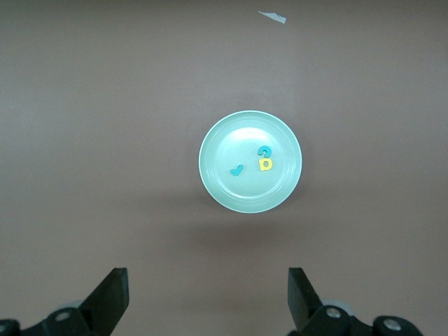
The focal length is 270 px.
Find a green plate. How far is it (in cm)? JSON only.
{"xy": [248, 181], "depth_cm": 54.1}
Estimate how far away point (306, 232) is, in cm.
55.4
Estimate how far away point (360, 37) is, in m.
0.508
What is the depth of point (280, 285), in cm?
56.9
